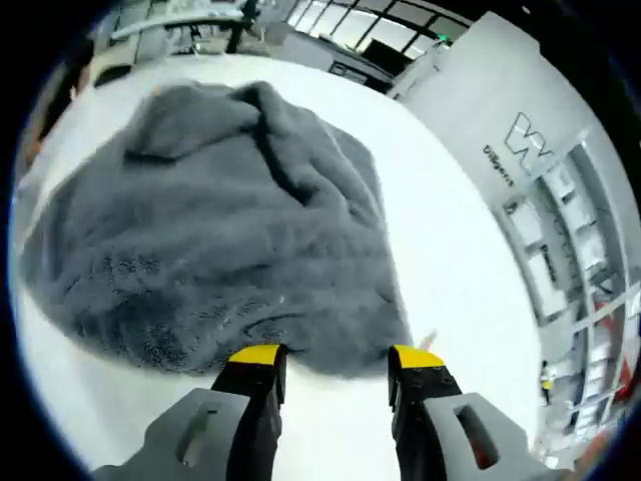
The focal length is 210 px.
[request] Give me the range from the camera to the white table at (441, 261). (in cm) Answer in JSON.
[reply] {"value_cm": 26.5}
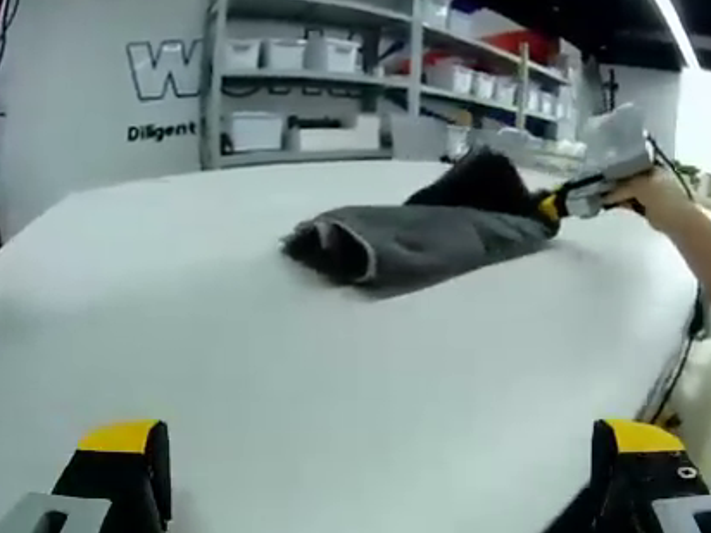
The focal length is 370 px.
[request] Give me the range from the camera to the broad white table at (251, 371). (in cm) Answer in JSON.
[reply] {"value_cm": 19.0}
